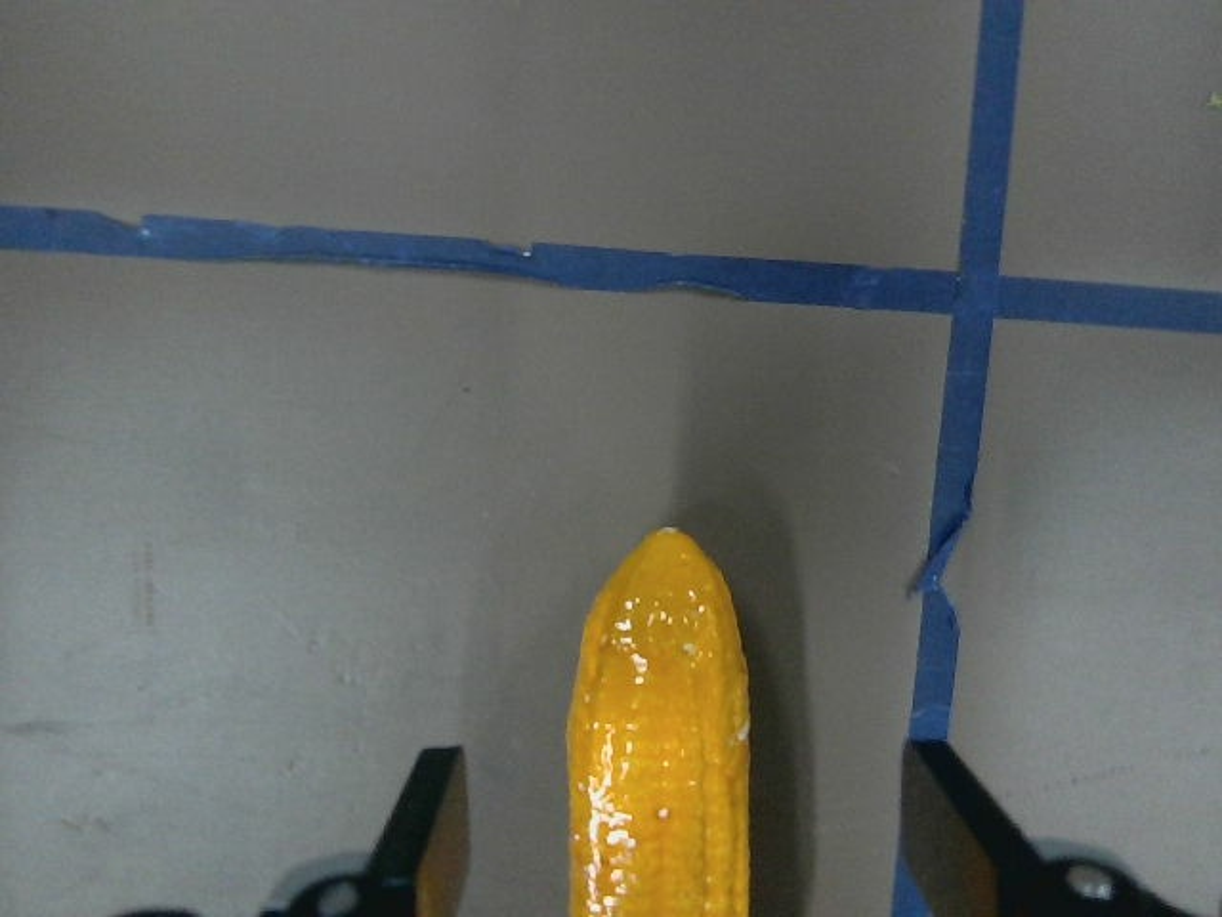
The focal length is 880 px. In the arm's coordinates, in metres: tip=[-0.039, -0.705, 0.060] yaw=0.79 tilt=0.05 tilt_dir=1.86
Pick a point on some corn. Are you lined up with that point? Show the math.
Corn: at (659, 721)
Where the gripper would land: (670, 734)
Offset right in the picture ≈ -0.002 m
Offset up in the picture ≈ 0.004 m
Picture right, in the arm's axes = (cos(yaw), sin(yaw)) = (cos(0.79), sin(0.79)) = (0.704, 0.710)
Picture up, in the arm's axes = (-sin(yaw), cos(yaw)) = (-0.710, 0.704)
Move = offset right × picture right + offset up × picture up = -0.002 × (0.704, 0.710) + 0.004 × (-0.710, 0.704) = (-0.004, 0.001) m
Target = tip + move = (-0.039, -0.705) + (-0.004, 0.001) = (-0.043, -0.704) m
Distance to move = √((-0.004)² + 0.001²) = 0.004 m
Lined up (within 0.02 m)? 0.004 < 0.02, so yes
